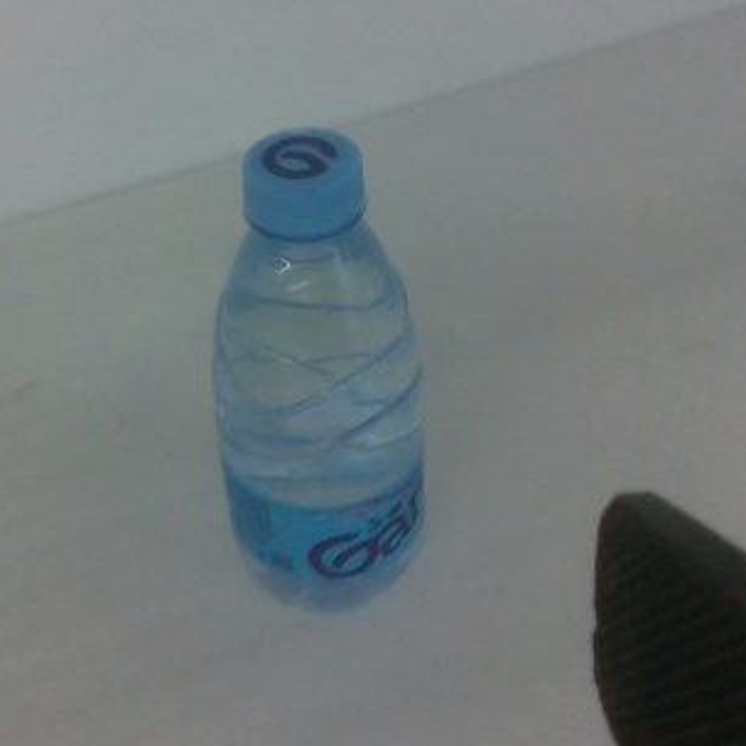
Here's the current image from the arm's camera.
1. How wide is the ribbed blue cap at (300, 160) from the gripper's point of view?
About 3.0 centimetres.
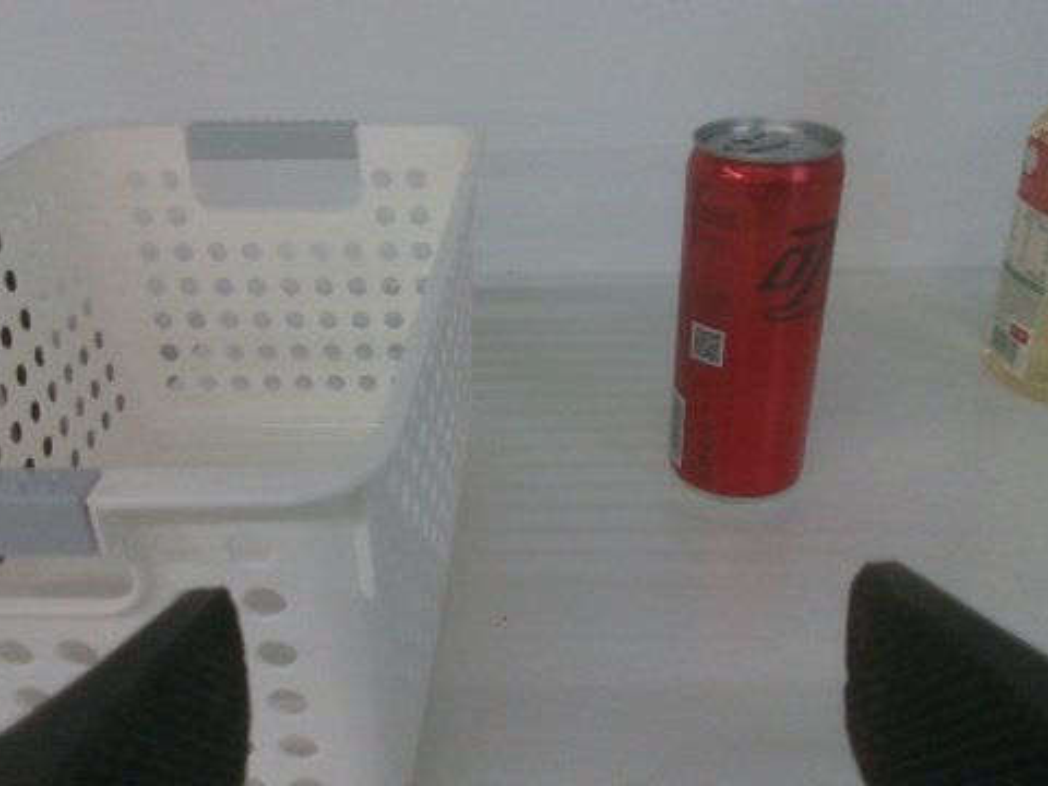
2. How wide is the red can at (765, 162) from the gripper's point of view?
About 5.2 centimetres.
